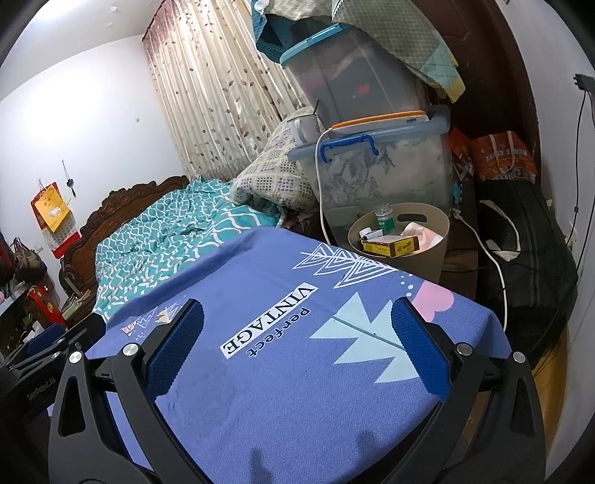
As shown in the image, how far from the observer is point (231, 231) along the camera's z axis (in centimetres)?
85.4

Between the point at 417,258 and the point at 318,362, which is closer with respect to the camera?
the point at 318,362

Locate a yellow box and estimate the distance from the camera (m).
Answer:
[391, 247], 0.366 m

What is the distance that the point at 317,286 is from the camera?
0.368 meters

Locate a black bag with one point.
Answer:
[527,238]

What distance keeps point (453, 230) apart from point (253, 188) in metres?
0.733

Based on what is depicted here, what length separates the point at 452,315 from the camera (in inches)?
8.10

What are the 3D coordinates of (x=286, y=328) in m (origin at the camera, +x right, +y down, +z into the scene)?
(-0.016, 0.122, 0.304)

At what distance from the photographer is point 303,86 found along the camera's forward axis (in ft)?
1.899

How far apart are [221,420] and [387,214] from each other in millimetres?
506

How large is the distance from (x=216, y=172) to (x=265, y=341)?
7.215 feet

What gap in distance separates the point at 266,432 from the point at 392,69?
2.330 ft

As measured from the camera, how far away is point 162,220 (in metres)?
1.827

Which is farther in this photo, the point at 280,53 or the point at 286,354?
the point at 280,53

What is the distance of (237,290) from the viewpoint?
1.504 feet

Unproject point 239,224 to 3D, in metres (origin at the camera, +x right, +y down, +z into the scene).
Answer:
(-0.229, -0.065, 0.879)

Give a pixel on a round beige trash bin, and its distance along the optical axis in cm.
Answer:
[427,256], 36.6 cm

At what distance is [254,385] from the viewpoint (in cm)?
22.7

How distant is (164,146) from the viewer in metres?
2.244

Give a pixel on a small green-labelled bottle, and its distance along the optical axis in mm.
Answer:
(383, 220), 510 mm

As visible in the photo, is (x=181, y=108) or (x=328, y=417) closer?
(x=328, y=417)
